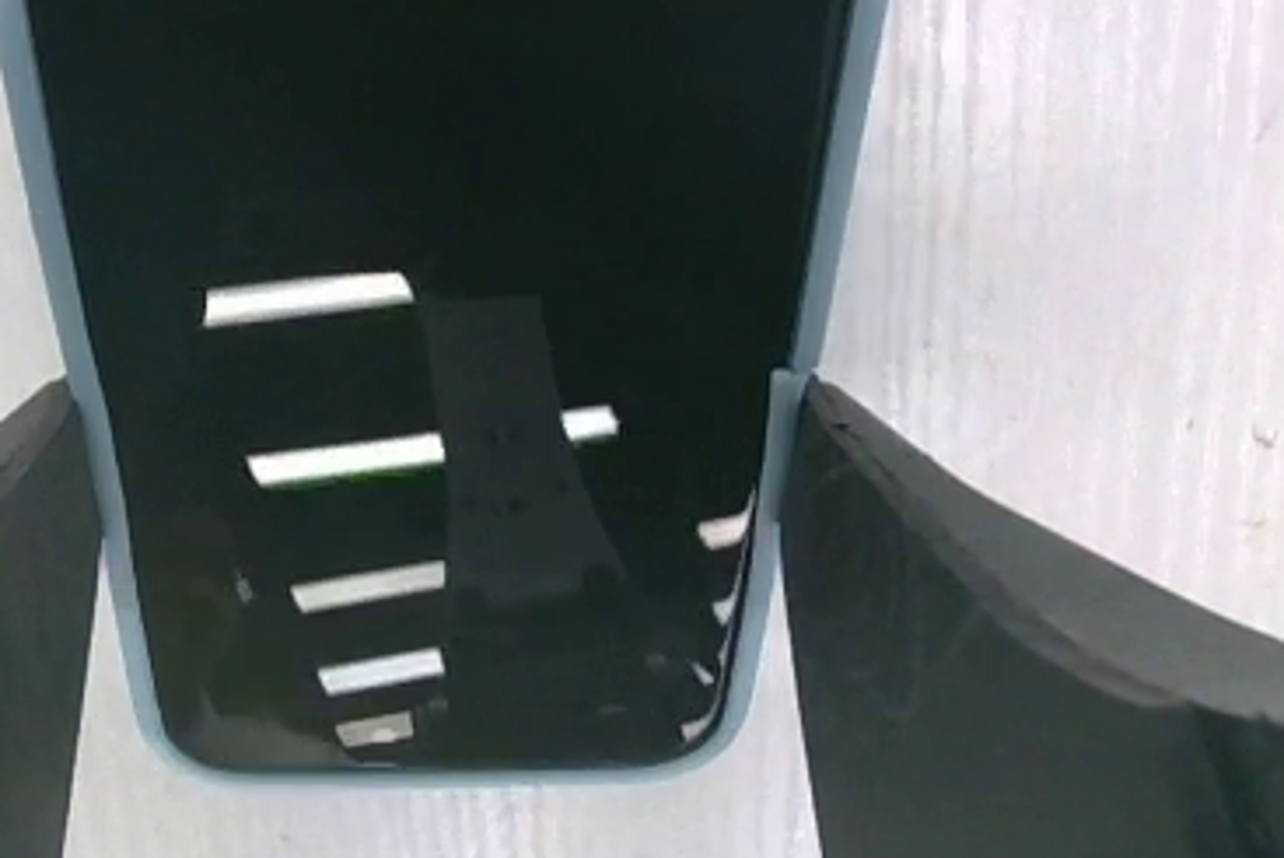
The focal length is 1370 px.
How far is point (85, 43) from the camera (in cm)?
11.2
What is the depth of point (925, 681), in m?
0.097
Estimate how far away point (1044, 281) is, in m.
0.172
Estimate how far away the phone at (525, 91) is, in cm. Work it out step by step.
Actual size ≈ 7.5 cm
Edge pixels: (8, 91), (869, 91)
Size in pixels = 869 - 8 = 861 px
Distance = focal length · actual size / size in pixels = 1370 · 7.5 / 861 = 11.9 cm
